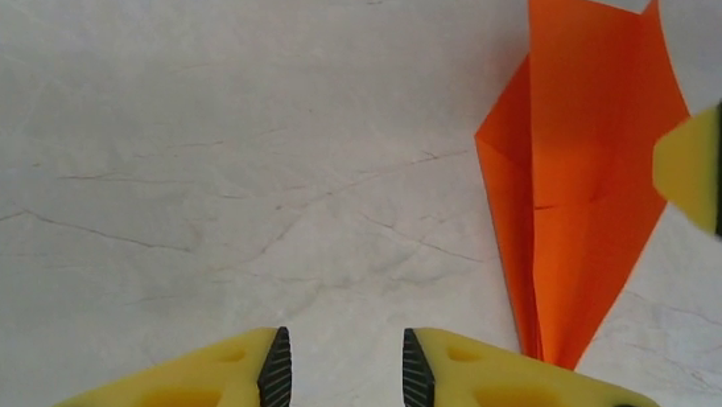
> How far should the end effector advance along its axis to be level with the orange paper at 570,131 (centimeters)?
14.9 cm.
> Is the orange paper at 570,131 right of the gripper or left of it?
Right.
